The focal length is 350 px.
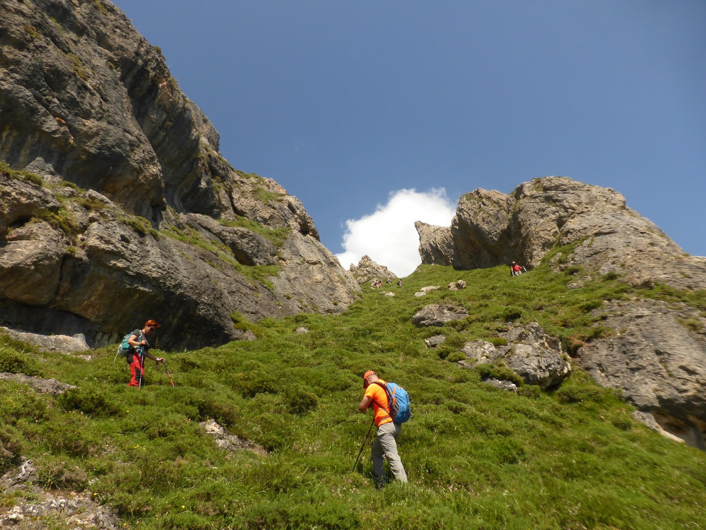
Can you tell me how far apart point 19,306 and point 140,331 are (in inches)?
261

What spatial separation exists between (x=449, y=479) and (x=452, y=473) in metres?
0.26

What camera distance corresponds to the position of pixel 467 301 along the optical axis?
93.3 feet

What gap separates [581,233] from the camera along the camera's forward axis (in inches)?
1360

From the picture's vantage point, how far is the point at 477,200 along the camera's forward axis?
5172 cm

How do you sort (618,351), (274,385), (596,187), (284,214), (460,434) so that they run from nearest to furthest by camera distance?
(460,434)
(274,385)
(618,351)
(596,187)
(284,214)

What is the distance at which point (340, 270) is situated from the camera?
46.7m

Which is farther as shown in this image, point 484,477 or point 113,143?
point 113,143

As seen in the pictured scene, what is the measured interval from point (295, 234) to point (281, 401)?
3298 cm

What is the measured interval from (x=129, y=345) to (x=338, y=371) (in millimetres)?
9135

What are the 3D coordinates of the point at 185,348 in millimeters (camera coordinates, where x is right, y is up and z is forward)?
(-9713, -4839, 20521)

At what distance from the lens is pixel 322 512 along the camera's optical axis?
22.8 feet

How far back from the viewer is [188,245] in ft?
92.0

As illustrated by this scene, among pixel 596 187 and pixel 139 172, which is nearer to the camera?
pixel 139 172

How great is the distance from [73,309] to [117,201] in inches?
537

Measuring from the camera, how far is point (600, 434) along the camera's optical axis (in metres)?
13.1

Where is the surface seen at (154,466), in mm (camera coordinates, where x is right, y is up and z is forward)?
(-4374, -4427, 7776)

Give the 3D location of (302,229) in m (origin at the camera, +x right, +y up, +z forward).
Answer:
(-7.61, 5.36, 53.15)

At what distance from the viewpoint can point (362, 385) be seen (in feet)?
52.1

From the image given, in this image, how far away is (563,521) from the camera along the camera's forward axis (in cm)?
732

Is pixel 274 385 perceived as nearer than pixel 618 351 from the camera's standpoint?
Yes

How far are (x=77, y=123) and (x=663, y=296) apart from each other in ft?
130

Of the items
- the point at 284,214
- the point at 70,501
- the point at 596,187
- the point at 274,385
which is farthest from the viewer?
the point at 284,214
